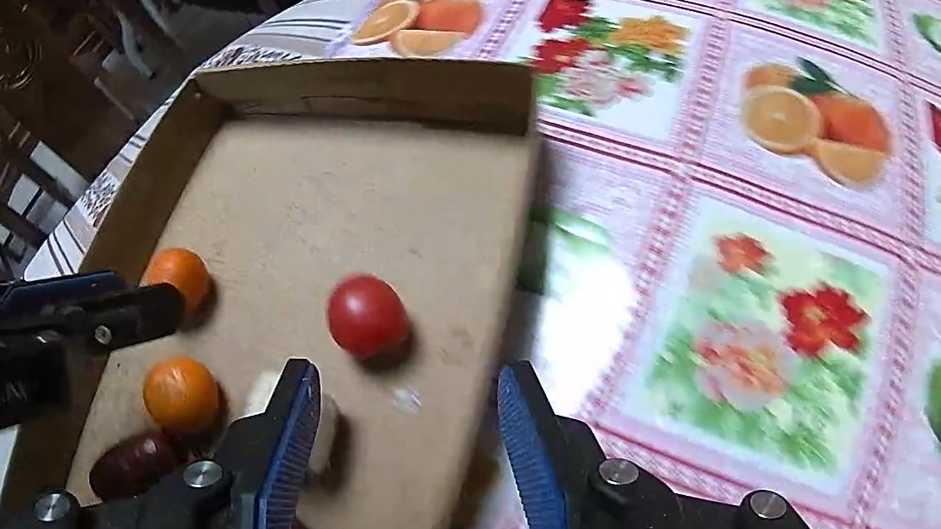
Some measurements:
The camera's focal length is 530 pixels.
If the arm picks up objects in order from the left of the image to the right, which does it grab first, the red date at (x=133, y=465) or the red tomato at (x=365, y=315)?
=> the red date
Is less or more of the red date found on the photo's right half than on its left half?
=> less
